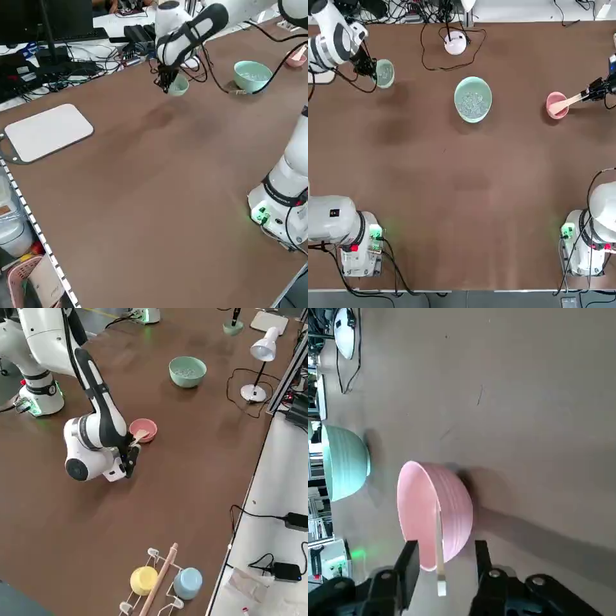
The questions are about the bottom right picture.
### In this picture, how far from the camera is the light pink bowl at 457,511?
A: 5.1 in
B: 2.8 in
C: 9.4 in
C: 9.4 in

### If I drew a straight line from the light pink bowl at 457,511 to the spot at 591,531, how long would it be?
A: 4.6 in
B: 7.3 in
A: 4.6 in

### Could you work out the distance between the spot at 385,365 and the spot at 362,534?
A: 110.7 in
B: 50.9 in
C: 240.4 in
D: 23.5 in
D: 23.5 in

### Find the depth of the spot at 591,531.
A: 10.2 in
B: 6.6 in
B: 6.6 in

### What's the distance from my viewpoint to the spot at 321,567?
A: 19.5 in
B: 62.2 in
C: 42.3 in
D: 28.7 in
C: 42.3 in

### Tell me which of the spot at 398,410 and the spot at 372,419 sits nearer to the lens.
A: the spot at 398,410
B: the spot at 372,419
A: the spot at 398,410

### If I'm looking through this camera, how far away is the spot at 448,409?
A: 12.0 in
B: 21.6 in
A: 12.0 in

